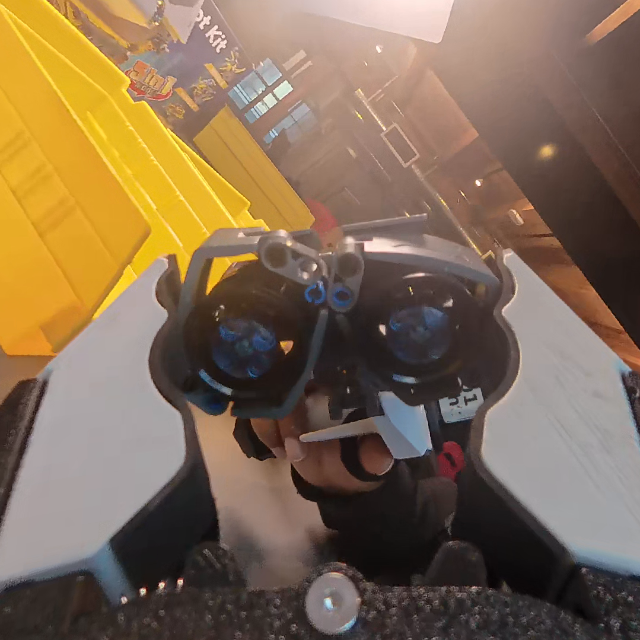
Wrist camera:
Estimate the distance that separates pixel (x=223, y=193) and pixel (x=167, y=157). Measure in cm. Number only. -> 16.5
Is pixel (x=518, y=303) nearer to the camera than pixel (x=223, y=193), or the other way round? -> pixel (x=518, y=303)
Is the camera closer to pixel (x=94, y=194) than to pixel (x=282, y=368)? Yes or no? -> no
